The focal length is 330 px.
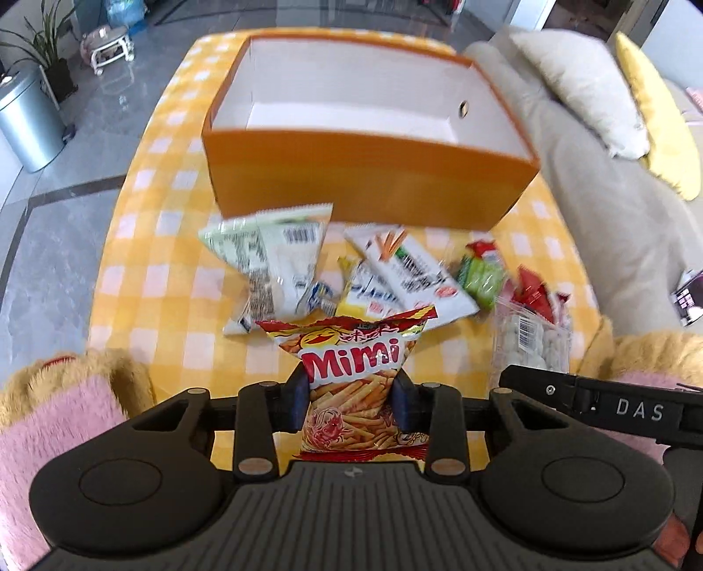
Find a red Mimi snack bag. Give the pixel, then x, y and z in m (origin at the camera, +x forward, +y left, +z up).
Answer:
[356,373], at (0.131, -0.001, -0.032)

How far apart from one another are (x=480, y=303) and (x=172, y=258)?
28.6 cm

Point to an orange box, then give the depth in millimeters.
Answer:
[364,175], 259 millimeters

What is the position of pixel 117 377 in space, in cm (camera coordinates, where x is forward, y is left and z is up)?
(19.7, 18.0, -6.4)

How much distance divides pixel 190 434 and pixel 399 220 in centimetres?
28.8

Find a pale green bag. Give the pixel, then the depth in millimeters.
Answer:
[271,259], 220 millimeters

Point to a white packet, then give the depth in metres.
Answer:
(409, 271), 0.277 metres

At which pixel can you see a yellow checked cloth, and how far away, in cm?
[144, 246], 27.6 cm

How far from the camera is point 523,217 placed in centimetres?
36.8

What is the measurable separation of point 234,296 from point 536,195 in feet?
1.330

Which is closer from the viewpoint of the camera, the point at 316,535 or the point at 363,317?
the point at 316,535

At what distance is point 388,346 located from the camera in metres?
0.134

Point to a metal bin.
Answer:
(26, 127)

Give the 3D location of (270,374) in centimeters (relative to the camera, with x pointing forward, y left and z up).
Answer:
(25.2, 6.6, -6.5)

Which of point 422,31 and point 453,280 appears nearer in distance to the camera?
point 453,280

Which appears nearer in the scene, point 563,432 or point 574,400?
point 563,432

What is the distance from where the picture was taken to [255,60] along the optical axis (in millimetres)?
318

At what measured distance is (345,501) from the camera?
51mm

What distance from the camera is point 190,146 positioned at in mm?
338

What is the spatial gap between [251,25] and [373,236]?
6.209ft

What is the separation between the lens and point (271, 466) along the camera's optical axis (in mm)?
61

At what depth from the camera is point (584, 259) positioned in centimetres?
47.7

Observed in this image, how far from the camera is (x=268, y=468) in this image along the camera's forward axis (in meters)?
0.061
